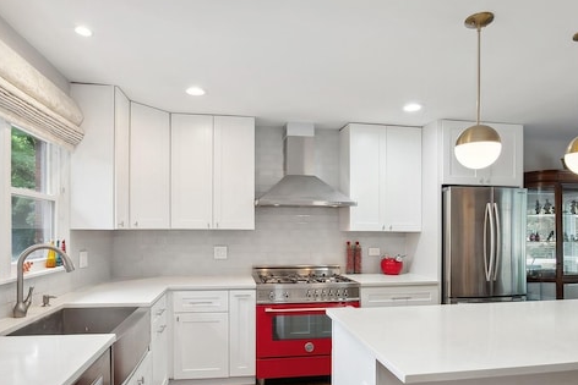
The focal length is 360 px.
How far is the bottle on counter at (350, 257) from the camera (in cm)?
377.5
